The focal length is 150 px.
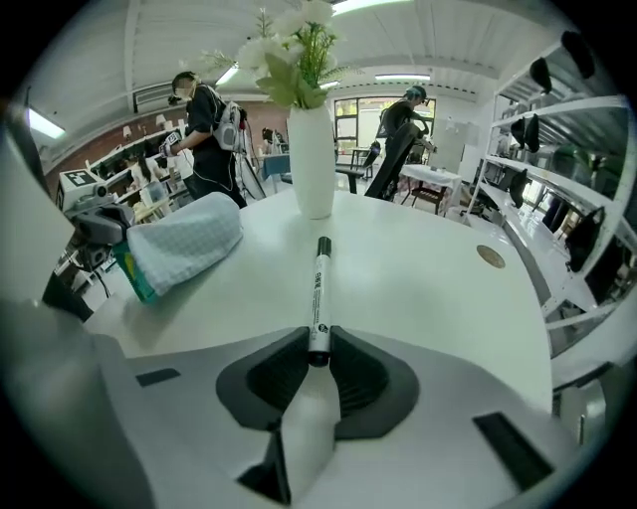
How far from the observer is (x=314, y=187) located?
23.0 cm

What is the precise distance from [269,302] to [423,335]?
145 mm

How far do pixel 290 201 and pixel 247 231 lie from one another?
145 mm

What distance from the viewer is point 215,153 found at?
790mm

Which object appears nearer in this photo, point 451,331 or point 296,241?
point 451,331

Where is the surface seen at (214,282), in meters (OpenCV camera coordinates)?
(-0.132, 0.036, 0.163)

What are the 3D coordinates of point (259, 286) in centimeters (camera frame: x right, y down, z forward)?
(-6.7, 3.6, 15.7)

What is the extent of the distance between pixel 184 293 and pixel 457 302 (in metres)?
0.32

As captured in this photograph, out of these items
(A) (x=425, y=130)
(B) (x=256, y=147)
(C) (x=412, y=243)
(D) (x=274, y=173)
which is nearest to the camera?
(C) (x=412, y=243)

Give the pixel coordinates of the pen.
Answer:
(318, 284)

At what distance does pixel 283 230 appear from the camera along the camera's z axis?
0.813 ft

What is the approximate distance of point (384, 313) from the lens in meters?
0.12

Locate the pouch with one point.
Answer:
[184, 239]

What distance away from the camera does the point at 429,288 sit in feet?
0.46

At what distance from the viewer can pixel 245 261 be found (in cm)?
19.0

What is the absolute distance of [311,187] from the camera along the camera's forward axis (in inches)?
9.08

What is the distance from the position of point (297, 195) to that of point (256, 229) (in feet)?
0.31

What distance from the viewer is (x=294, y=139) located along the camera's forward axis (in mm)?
194

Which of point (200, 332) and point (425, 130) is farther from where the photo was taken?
point (425, 130)
